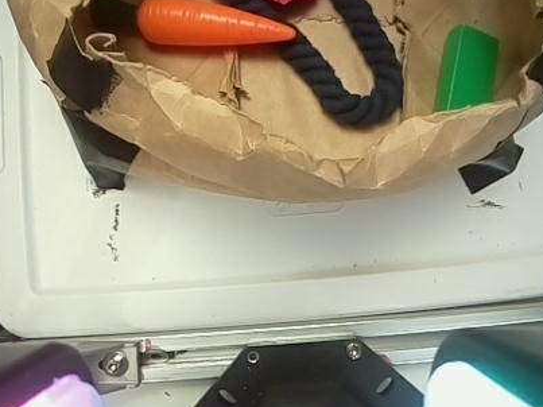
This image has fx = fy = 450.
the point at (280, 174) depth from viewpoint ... 18.4 centimeters
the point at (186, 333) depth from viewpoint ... 27.6 centimeters
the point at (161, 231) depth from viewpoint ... 28.0 centimeters
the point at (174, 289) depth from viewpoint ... 27.8 centimeters
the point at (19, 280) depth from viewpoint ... 27.2 centimeters
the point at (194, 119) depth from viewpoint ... 17.5 centimeters
